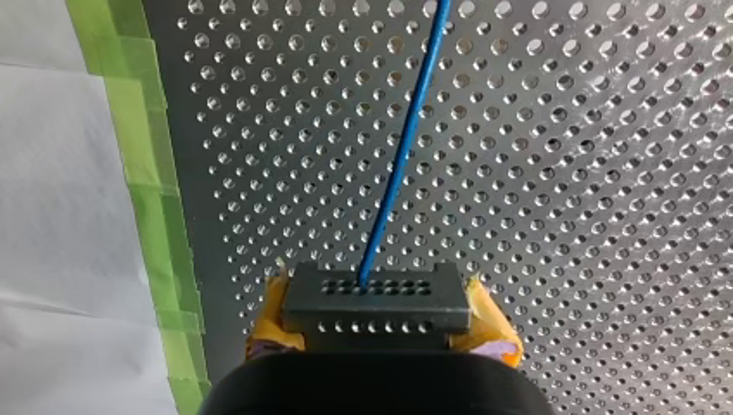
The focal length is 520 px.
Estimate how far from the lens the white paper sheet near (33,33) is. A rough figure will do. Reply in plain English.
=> Around 34 centimeters.
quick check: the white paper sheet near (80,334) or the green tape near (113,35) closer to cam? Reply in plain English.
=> The green tape sits closer.
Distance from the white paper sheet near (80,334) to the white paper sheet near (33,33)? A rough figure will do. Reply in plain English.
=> Somewhere around 29 centimeters.
